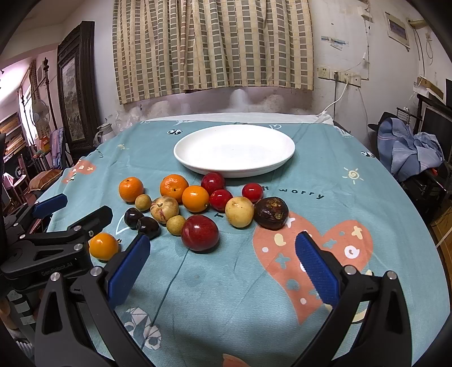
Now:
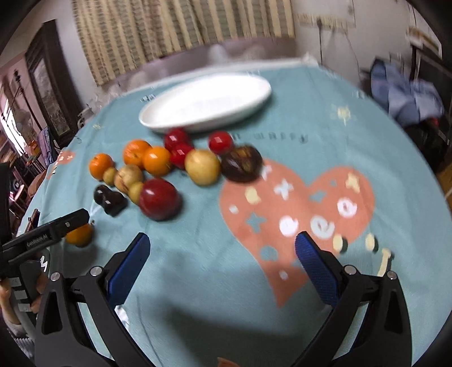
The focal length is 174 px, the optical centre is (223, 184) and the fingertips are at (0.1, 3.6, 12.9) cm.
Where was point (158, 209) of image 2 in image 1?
[202, 243]
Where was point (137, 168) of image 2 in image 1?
[175, 201]
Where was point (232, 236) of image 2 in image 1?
[264, 270]
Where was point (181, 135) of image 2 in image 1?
[219, 179]
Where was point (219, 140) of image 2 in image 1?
[252, 190]
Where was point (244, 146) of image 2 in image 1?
[274, 198]
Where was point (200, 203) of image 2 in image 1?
[236, 242]
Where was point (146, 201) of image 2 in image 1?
[192, 235]
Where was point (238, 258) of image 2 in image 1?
[269, 287]
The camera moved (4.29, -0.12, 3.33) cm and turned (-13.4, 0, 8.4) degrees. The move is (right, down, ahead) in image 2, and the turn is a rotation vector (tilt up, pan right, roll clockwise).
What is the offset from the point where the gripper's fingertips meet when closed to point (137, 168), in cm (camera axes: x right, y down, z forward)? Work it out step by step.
Match in image 1: (175, 201)
Lens distortion: too large to triangulate
Depth by eye ≈ 19.8 cm
Right of the camera ≈ -10.8 cm
Down from the camera ≈ -2.0 cm
From the fingertips = (right, down, depth) − fingertips = (-10.8, -2.0, 19.8) − (0.1, 3.6, 12.9) = (-10.9, -5.6, 6.9) cm
Would the fingertips close on that exact spot? no
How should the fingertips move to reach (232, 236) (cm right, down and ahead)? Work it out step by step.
Match in image 1: (264, 270)
Lens distortion: too large to triangulate
Depth by eye ≈ 13.7 cm
Right of the camera = (x − centre x) × depth / focal length = (232 − 223) × 13.7 / 174 = 0.7 cm
Down from the camera = (y − centre y) × depth / focal length = (236 − 184) × 13.7 / 174 = 4.1 cm
From the fingertips = (right, down, depth) − fingertips = (0.7, 4.1, 13.7) − (0.1, 3.6, 12.9) = (0.6, 0.5, 0.8) cm
Would the fingertips close on that exact spot? maybe
